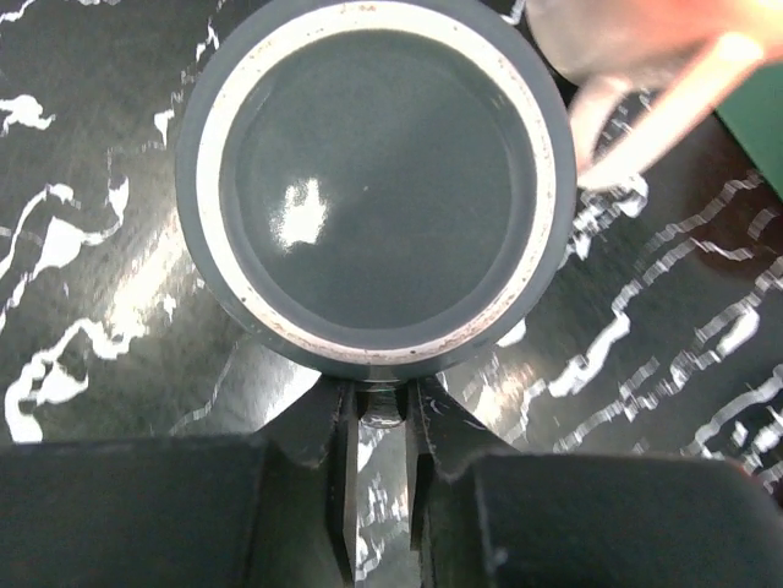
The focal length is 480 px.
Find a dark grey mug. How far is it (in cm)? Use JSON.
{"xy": [376, 177], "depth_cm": 9.4}
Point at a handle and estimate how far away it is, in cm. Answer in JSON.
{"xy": [727, 60], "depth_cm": 12.5}
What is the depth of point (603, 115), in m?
0.182
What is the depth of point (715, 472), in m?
0.033
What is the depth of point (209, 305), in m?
0.200
